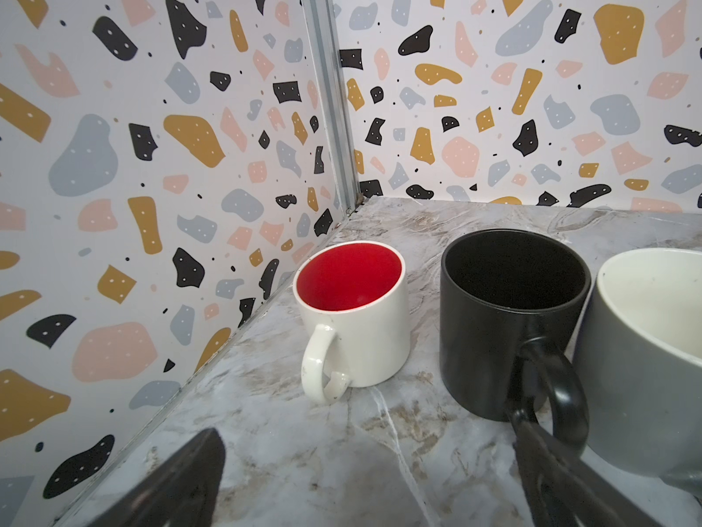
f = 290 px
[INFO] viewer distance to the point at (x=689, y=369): 10 centimetres.
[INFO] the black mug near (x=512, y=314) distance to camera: 14 centimetres.
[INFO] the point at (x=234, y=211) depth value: 37 centimetres.
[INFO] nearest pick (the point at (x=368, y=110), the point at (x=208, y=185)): The point at (x=208, y=185).
